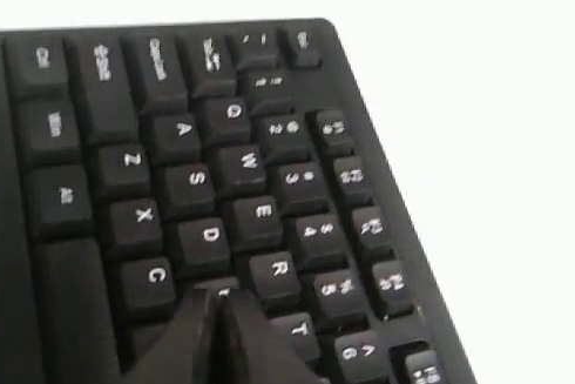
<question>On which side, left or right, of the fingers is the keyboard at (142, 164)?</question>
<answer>left</answer>
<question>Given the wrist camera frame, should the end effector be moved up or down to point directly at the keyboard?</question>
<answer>up</answer>
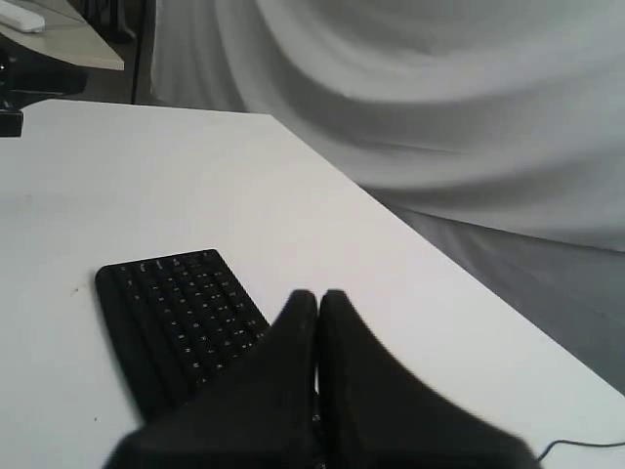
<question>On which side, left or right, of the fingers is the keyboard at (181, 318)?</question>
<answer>left</answer>
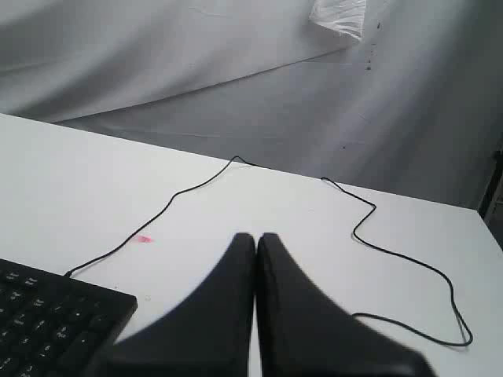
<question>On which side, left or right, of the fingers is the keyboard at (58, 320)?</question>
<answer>left</answer>
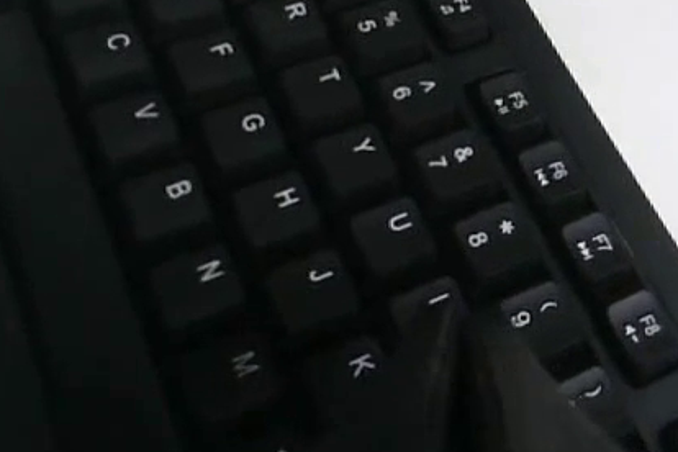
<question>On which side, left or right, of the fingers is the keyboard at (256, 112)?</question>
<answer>left</answer>
